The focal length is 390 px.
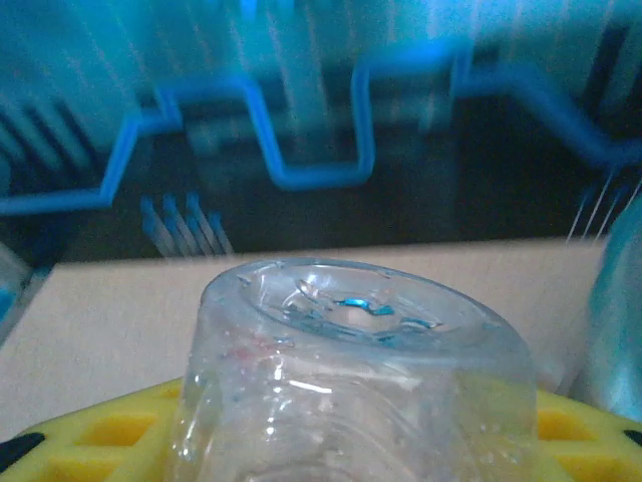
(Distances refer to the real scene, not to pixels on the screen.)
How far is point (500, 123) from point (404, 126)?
0.337ft

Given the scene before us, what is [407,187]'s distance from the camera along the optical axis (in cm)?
50.4

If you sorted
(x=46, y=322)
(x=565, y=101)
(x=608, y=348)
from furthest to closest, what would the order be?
1. (x=46, y=322)
2. (x=565, y=101)
3. (x=608, y=348)

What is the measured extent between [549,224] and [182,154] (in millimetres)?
494

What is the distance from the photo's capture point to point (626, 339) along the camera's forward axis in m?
0.224

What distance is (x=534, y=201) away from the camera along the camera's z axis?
1.646ft

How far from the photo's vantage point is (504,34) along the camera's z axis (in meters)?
0.361

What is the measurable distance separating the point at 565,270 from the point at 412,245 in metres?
0.203

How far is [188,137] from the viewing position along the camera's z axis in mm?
477

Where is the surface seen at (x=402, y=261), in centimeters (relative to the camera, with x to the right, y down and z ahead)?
(11.7, 2.4, 57.6)

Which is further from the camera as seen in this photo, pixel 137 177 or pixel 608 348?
pixel 137 177

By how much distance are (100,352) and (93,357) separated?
0.011 metres

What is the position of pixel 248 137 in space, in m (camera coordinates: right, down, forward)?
(-0.089, -0.129, 0.470)

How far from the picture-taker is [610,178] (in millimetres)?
465

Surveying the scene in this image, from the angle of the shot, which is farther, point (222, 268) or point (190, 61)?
point (222, 268)

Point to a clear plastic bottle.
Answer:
[351,382]

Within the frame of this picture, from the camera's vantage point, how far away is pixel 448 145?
1.485 feet

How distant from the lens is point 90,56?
1.352ft
